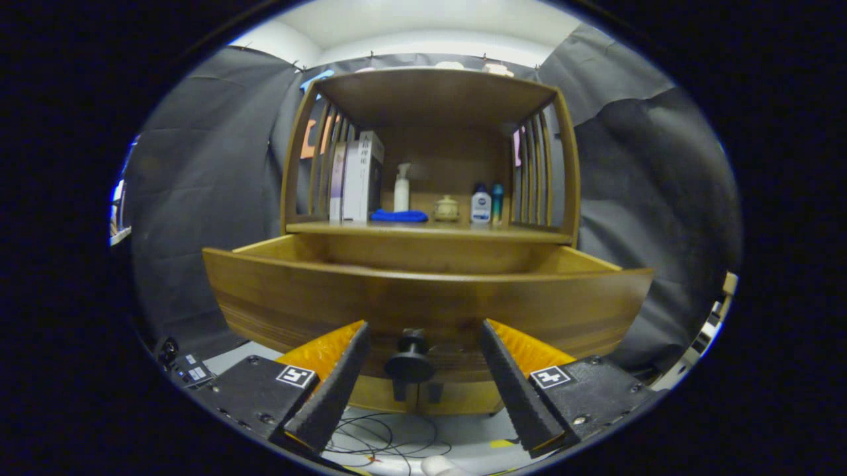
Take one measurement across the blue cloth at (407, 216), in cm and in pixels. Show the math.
Physical span ~ 14.4 cm
Opposite edges: (371, 215), (428, 218)
Apparent span = sqrt((428 - 371)**2 + (218 - 215)**2) = 57 px
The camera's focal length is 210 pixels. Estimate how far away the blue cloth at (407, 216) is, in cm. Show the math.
Distance = focal length * physical span / apparent span = 210 * 14.4 / 57 = 53.1 cm
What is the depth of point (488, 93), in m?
0.37
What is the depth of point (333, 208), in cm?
50.7
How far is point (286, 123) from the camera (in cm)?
87.1
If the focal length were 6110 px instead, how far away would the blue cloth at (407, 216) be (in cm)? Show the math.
Distance = focal length * physical span / apparent span = 6110 * 14.4 / 57 = 1543.6 cm
